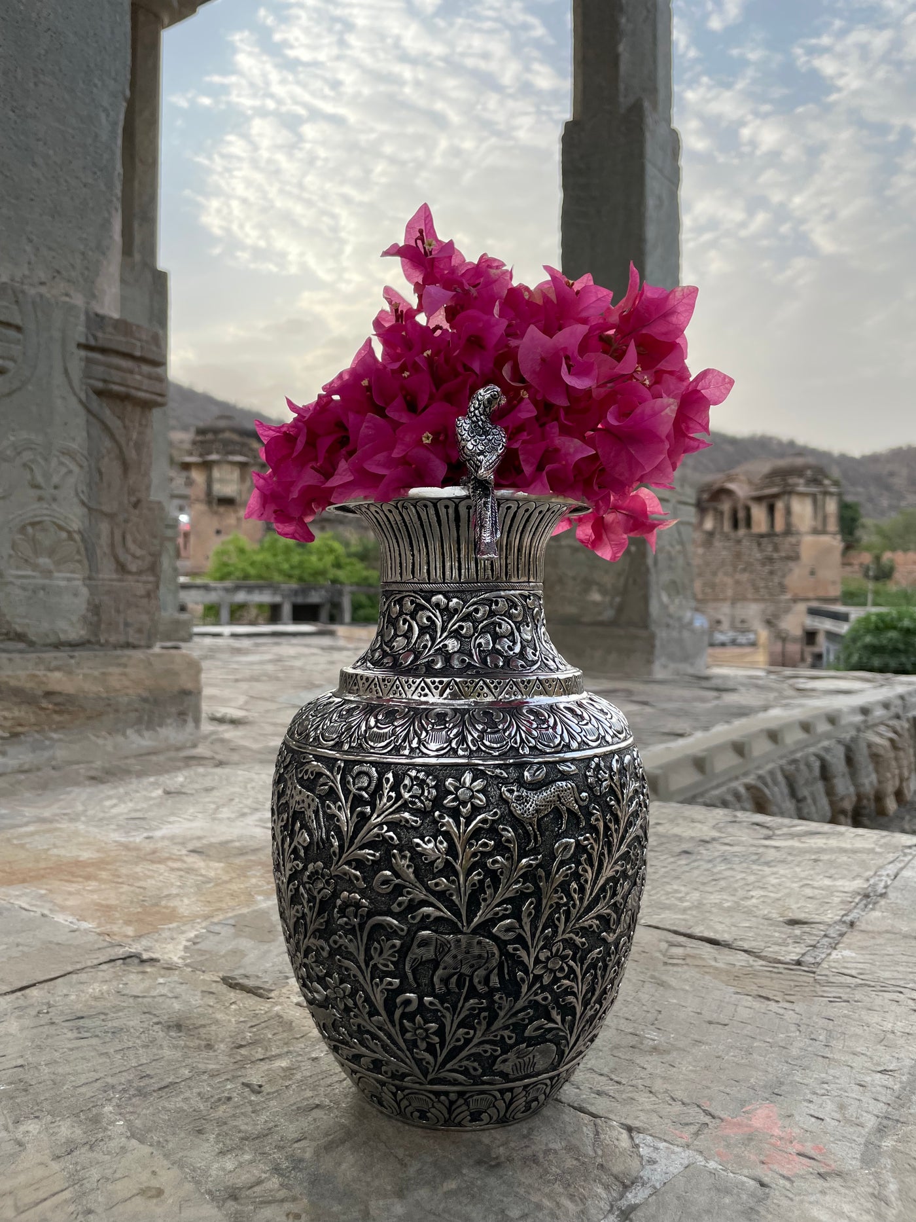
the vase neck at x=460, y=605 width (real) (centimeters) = 10
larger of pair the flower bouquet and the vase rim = flower bouquet
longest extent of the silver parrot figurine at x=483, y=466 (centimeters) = 8
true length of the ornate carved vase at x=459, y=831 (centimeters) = 30
